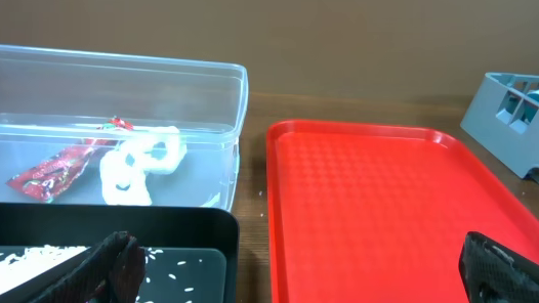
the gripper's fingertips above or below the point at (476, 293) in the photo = Above
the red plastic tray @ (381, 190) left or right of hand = Right
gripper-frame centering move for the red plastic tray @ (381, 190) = Right: 10 centimetres, down: 17 centimetres
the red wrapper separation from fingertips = 34 centimetres
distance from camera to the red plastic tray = 40 centimetres
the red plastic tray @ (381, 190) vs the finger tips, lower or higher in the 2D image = Higher
